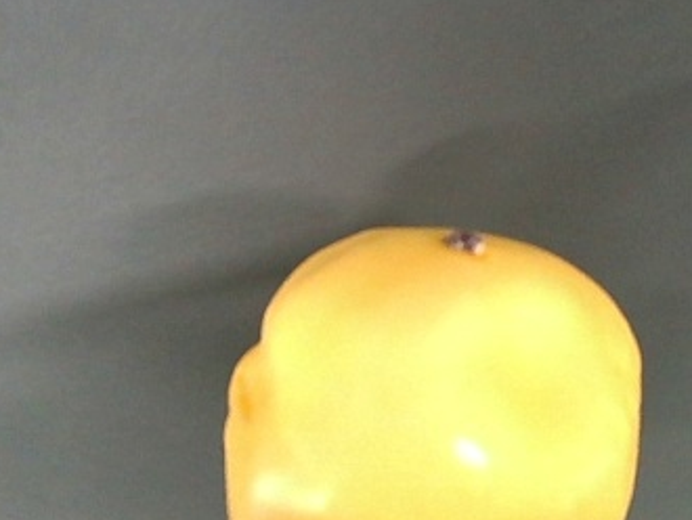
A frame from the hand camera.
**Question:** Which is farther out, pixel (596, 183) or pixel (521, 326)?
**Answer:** Pixel (596, 183) is more distant.

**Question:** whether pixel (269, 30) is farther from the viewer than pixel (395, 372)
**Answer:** Yep

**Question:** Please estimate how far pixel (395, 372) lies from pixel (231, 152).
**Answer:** About 2.1 inches, straight-line.

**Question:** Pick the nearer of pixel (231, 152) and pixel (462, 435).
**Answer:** Pixel (462, 435) is the nearer one.

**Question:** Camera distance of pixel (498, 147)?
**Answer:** It's roughly 5.6 inches from the lens.

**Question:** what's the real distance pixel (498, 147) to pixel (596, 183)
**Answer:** roughly 0.8 inches

